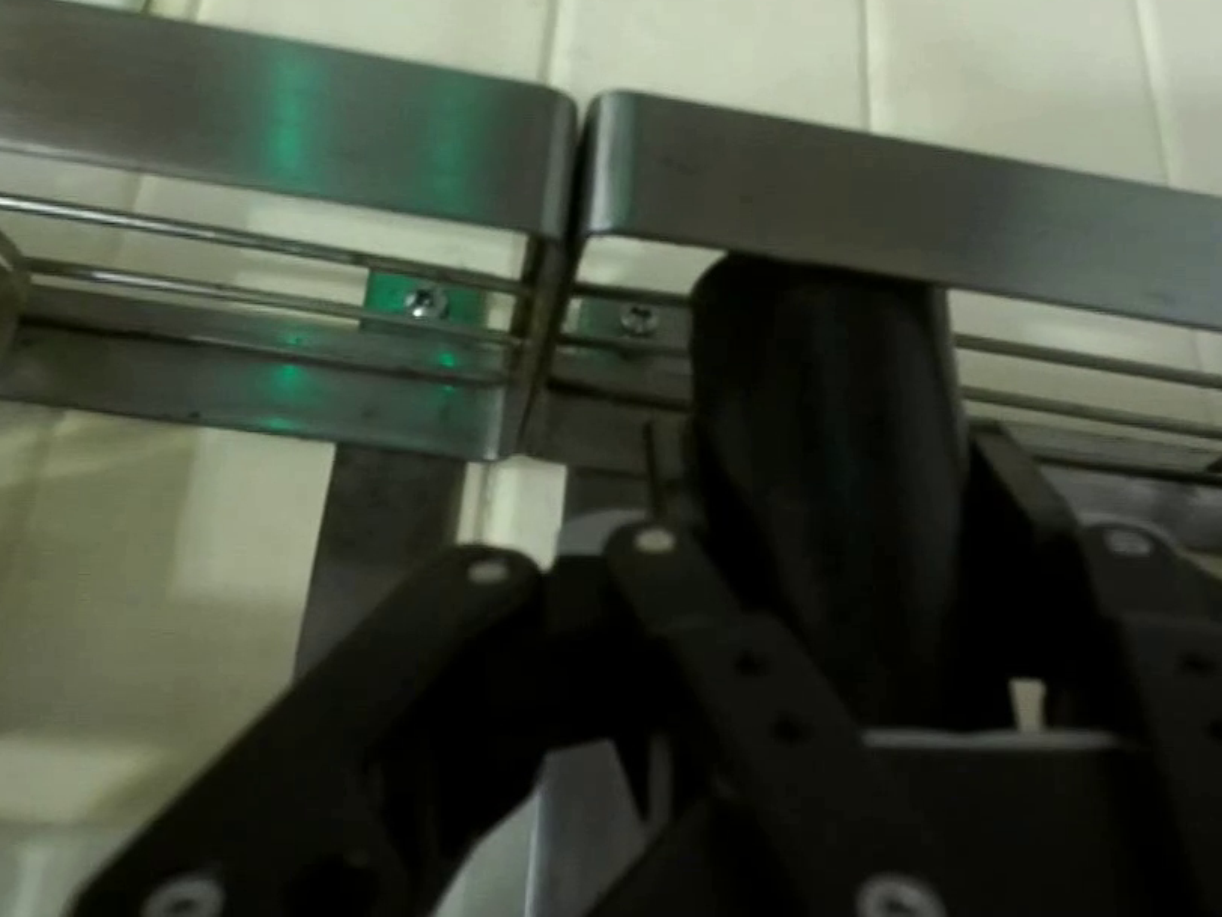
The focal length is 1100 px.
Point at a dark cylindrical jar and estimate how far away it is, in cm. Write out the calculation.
Pixel: (828, 437)
Edges: (693, 484), (963, 496)
Size in the image = sqrt((963 - 693)**2 + (496 - 484)**2) = 270 px
True size ~ 3.5 cm
Depth = focal length * true size / size in the image = 1100 * 3.5 / 270 = 14.3 cm
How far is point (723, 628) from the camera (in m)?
0.103
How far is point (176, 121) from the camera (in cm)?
14.0
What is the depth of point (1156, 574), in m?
0.120
